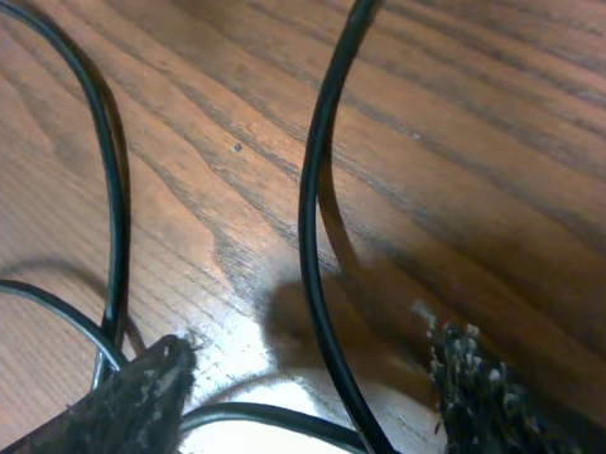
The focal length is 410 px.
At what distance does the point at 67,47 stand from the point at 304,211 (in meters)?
0.12

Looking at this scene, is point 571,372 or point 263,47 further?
point 263,47

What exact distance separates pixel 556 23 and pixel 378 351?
0.291 feet

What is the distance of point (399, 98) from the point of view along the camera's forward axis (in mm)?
106

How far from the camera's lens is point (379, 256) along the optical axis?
0.11 meters

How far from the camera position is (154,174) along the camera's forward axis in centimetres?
13.5

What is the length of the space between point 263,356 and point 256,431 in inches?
0.86

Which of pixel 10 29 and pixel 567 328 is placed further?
pixel 10 29

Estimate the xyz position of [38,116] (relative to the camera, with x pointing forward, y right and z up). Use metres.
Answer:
(0.158, -0.103, 0.043)

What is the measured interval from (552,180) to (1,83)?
202mm

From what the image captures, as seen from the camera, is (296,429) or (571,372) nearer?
(571,372)

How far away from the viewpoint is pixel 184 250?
129 millimetres

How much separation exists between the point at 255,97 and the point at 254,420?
94 millimetres

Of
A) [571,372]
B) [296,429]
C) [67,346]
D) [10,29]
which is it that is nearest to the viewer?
[571,372]

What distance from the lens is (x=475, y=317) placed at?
0.318 feet

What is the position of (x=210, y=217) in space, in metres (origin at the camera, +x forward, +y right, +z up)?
(0.126, -0.028, 0.003)

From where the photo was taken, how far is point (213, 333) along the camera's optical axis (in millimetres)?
124

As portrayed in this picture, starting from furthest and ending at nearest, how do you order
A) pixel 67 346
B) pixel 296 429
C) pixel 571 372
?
pixel 67 346
pixel 296 429
pixel 571 372

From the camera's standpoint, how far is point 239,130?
123 millimetres

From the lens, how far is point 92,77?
14.8 centimetres

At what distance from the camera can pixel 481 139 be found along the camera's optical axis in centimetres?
9.8

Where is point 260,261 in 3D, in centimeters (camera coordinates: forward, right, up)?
(11.9, -1.2, -1.0)
